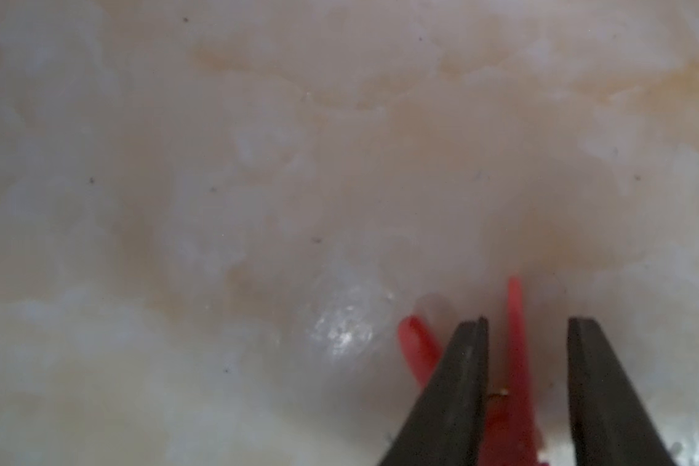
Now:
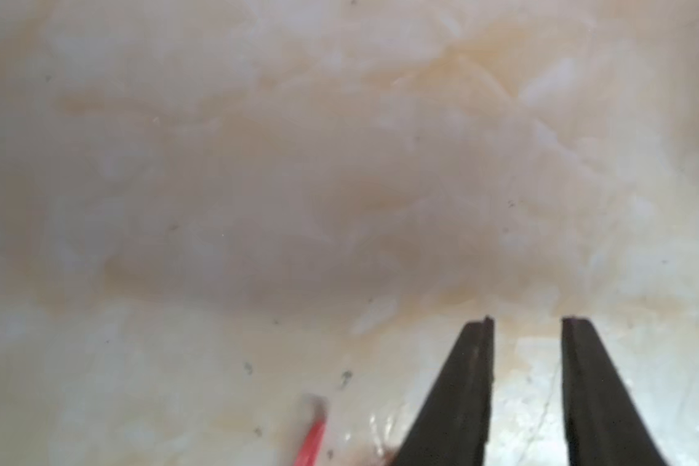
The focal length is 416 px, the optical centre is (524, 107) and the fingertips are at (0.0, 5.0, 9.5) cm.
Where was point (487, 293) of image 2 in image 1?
out of view
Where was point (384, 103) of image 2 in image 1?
[598, 122]
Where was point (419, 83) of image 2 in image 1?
[646, 102]
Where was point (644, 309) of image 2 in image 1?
out of view
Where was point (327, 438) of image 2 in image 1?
out of view
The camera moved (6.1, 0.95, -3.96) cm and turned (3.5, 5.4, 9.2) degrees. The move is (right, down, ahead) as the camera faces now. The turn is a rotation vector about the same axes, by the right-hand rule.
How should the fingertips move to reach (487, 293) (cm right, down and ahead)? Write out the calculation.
Same point in image 1: out of view, so can't triangulate
Estimated depth ≈ 14.6 cm
Right of the camera ≈ -1.3 cm
Down from the camera ≈ 6.1 cm
Offset = (right, down, depth) − fingertips = (-1.3, 6.1, 14.6) − (0.0, 5.0, 9.5) = (-1.3, 1.1, 5.1) cm
Is that point where the fingertips would close? no
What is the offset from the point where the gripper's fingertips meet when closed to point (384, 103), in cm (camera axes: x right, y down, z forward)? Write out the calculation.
Same point in image 1: (598, 122)
Lens distortion: small
Corrected for the turn = (598, 122) rotated by (-3.5, -5.4, -9.2) degrees = (562, 138)
Shift in x = 562 − 384 = 178 px
Pixels from centre = 562 − 524 = 38 px
Depth = (focal length × move right − pixels from centre × move ahead) / shift = (416 × 6.1 − 38 × (-3.96)) / 178 = (2537.6 − (-150.48)) / 178 = 2688.08 / 178 = 15.1 cm
Right of the camera = (x − centre x) × depth / focal length = (384 − 524) × 15.1 / 416 = -5.1 cm
Down from the camera = (y − centre y) × depth / focal length = (103 − 107) × 15.1 / 416 = -0.1 cm
Offset = (right, down, depth) − fingertips = (-5.1, -0.1, 15.1) − (0.0, 5.0, 9.5) = (-5.1, -5.1, 5.6) cm
Is that point where the fingertips would close? no
